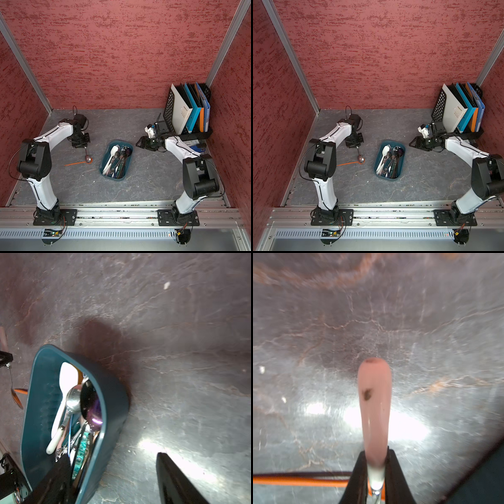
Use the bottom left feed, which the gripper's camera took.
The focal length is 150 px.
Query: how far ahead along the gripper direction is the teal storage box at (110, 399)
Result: 67 mm
